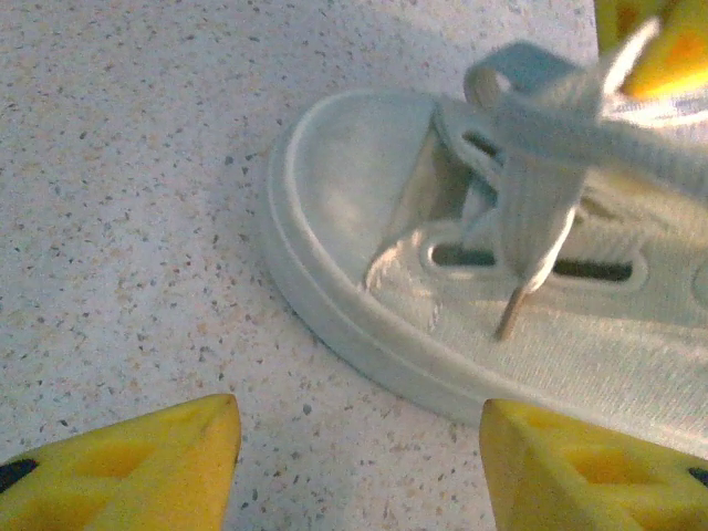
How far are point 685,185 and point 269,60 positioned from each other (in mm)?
190

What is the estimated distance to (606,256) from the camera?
107 mm

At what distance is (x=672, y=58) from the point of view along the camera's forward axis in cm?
8.1

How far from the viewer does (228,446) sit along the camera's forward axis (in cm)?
8.8

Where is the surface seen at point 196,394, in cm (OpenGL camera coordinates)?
(-5.7, -4.7, -15.4)

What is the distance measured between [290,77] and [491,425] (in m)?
0.179

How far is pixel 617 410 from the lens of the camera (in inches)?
4.13

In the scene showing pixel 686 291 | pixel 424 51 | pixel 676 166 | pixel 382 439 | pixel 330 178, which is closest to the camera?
pixel 676 166

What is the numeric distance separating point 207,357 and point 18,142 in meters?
0.138

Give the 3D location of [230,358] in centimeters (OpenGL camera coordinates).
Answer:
(-4.6, -3.5, -15.9)

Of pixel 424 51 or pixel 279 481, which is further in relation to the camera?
pixel 424 51

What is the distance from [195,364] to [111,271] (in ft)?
0.174

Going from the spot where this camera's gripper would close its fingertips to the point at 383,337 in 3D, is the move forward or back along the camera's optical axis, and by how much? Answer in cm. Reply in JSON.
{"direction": "forward", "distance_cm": 3.2}

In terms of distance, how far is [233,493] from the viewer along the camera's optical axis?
143 millimetres

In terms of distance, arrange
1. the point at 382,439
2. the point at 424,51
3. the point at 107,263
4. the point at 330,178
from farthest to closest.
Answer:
the point at 424,51 > the point at 107,263 > the point at 382,439 > the point at 330,178

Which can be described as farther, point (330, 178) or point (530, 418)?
point (330, 178)

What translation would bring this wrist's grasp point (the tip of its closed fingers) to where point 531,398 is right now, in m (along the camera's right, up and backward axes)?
(0.044, 0.000, -0.017)

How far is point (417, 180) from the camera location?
0.411 ft

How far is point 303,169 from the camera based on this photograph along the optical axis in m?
0.130

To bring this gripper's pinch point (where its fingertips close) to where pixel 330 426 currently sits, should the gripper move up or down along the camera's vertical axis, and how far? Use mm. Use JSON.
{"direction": "down", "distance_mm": 22}

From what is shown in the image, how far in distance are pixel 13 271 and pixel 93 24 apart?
135 mm

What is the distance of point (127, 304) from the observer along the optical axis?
166 millimetres

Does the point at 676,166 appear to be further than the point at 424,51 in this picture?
No

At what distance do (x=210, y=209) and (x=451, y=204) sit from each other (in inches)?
4.14

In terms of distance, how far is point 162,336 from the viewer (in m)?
0.162

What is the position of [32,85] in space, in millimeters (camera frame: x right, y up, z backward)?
(-155, 86, -205)

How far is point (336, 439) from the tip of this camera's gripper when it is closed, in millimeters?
62
